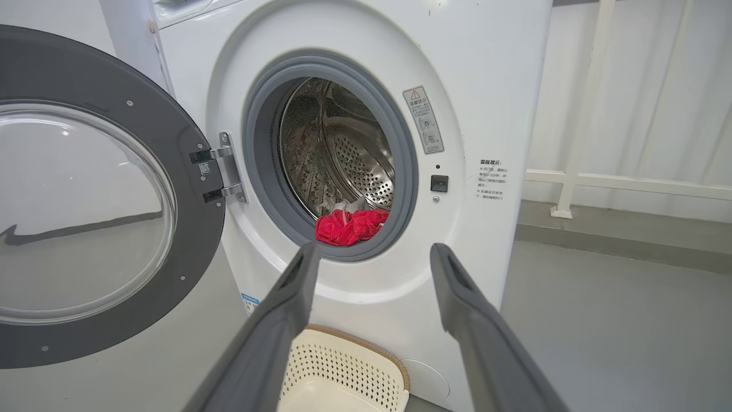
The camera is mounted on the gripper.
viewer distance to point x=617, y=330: 24 in
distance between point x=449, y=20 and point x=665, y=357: 31 in
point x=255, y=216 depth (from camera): 22 in
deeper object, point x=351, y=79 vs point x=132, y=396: point x=132, y=396
